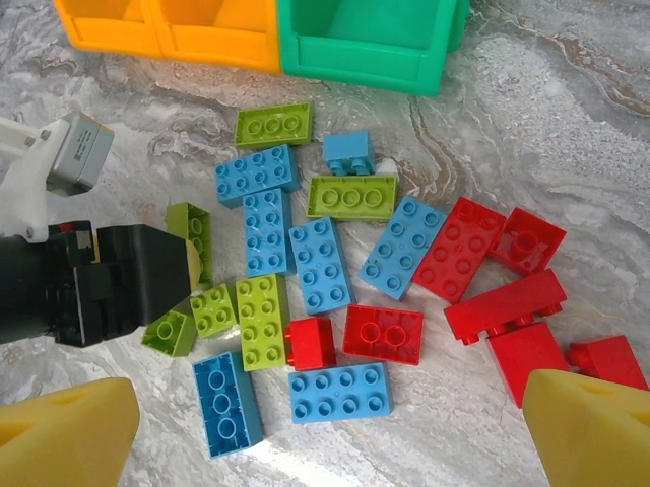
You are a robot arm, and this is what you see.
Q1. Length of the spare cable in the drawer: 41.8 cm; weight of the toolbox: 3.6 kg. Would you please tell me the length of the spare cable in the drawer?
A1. 41.8 cm

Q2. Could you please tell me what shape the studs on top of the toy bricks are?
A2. The studs are round, like short cylinders.

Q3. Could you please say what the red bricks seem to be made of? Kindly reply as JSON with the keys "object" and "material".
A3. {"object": "red bricks", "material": "plastic"}

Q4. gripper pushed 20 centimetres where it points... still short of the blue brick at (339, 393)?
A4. No.

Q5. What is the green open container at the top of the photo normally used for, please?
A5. Storing and sorting small items.

